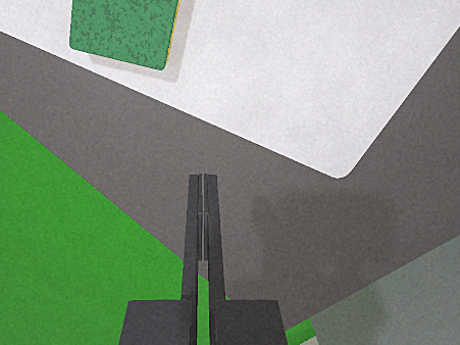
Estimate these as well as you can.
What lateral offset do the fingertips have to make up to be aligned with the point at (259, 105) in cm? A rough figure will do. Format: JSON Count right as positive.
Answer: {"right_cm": 5}
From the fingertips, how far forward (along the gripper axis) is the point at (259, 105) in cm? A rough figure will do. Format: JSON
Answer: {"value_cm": 14}
